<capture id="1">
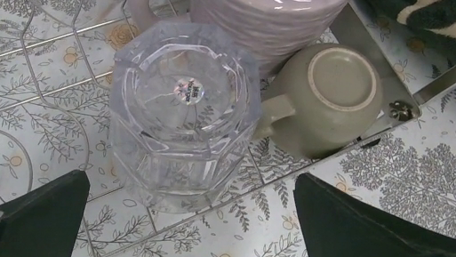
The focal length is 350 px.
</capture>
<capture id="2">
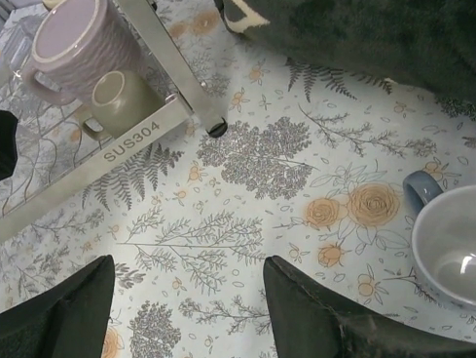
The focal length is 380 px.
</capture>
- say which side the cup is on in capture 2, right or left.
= left
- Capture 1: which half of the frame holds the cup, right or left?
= right
